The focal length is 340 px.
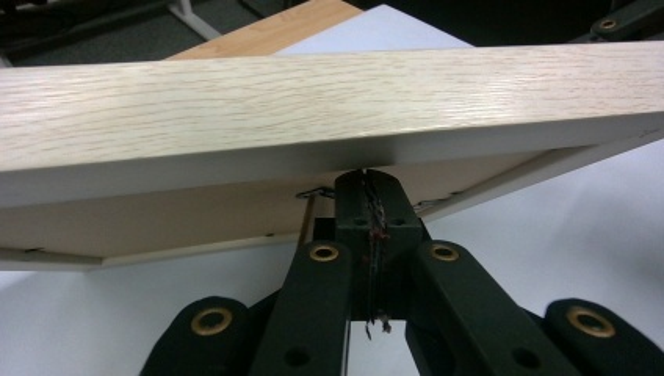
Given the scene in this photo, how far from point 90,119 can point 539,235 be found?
0.998 feet

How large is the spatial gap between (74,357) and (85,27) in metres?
1.852

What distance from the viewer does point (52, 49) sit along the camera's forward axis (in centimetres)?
141.5

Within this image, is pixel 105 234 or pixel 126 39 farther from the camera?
pixel 126 39

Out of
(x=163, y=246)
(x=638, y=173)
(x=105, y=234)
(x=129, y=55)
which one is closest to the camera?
(x=105, y=234)

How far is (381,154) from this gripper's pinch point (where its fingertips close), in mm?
17

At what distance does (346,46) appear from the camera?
0.428m

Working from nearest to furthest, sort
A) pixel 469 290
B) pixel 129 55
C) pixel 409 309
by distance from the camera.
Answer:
pixel 469 290 < pixel 409 309 < pixel 129 55

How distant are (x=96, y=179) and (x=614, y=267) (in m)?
0.335

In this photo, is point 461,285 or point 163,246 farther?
point 163,246

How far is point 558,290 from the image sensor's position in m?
0.246

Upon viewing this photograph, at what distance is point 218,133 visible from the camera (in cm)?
7.2

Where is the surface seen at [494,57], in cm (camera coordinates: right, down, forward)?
(4.9, -4.0, 10.2)

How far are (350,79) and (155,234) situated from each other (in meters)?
0.153

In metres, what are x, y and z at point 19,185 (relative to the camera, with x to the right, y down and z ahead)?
(-0.062, -0.001, 0.067)

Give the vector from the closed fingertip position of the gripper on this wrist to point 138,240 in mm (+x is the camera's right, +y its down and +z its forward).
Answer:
(-122, 28, 83)

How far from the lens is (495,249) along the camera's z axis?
0.263 meters

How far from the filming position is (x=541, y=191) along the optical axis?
0.995 feet

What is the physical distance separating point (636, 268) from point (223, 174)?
1.055 ft

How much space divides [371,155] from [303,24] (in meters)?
0.453

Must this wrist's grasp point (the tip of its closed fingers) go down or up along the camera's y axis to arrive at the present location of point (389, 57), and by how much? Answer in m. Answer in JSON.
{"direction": "up", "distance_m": 0.039}

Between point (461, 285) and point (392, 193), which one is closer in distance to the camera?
point (461, 285)

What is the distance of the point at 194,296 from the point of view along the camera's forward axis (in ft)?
0.737

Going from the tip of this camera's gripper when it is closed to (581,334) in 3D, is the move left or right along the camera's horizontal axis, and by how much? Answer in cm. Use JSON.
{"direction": "right", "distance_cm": 3.0}

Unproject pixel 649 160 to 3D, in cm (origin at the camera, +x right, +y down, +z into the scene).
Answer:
(31.8, -2.8, 33.9)

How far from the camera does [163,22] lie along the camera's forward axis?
1601mm

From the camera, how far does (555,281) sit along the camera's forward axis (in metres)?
0.250
